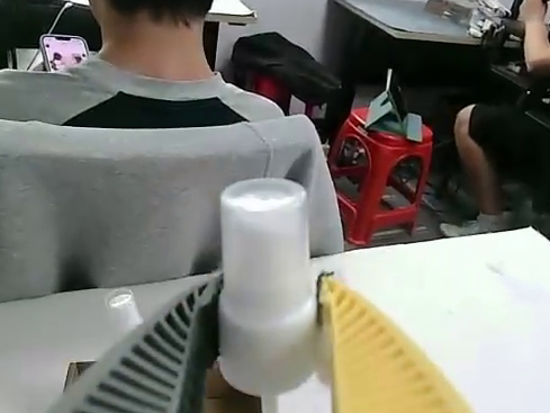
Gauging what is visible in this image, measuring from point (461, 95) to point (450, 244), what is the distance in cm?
172.0

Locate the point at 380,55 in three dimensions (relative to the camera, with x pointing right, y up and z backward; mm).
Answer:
(458, 653, -2174)

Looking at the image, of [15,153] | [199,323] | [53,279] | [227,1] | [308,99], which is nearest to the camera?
[199,323]

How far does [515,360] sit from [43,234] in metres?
0.492

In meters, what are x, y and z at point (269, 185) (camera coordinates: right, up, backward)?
(-0.001, 0.005, -0.121)

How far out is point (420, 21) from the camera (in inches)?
82.57

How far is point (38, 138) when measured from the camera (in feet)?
1.335

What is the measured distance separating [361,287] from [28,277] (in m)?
0.356

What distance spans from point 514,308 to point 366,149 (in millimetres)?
1287

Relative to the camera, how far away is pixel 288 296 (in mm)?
116

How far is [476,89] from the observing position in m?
2.239

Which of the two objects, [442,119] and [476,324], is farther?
[442,119]

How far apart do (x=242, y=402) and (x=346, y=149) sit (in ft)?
5.410

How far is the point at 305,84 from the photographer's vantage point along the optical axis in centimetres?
213.1

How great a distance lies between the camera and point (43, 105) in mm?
483

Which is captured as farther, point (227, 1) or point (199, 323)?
point (227, 1)

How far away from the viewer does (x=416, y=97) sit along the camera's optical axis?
2.170 m

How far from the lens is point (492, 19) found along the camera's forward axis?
2.080m

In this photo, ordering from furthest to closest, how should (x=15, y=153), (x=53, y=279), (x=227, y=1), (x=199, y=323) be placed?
(x=227, y=1) > (x=53, y=279) > (x=15, y=153) > (x=199, y=323)

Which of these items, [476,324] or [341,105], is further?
[341,105]

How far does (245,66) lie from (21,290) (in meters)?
1.855

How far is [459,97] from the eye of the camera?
223.6cm

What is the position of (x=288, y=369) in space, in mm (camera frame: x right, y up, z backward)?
(3, -38, -121)
